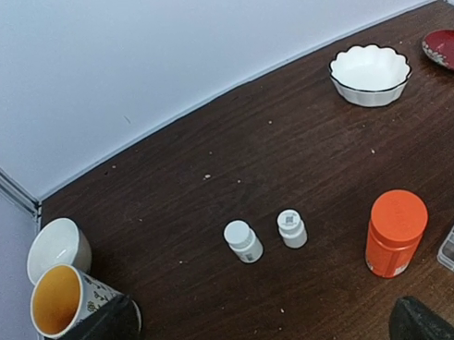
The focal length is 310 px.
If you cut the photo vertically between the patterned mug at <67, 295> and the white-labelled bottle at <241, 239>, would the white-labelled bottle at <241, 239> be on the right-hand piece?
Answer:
yes
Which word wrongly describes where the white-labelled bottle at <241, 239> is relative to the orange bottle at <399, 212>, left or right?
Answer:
right
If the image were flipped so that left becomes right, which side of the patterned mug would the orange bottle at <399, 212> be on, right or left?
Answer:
left
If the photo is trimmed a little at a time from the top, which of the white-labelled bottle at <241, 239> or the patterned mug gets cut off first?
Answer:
the white-labelled bottle
